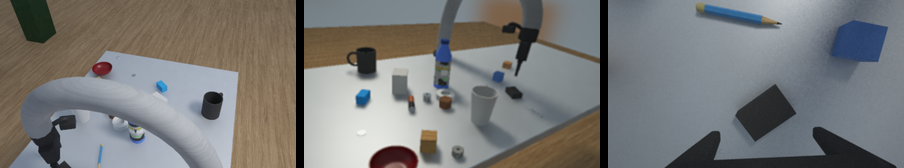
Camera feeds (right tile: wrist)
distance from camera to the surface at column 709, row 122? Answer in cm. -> Roughly 23.1 cm.
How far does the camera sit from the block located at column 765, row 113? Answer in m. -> It's about 0.205 m away.
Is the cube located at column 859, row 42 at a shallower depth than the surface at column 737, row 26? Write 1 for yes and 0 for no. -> 1
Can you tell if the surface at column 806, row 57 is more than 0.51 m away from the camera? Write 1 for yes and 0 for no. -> 0
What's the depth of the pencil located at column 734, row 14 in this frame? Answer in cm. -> Around 20.3 cm.
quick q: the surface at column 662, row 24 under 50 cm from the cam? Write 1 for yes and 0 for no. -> 1
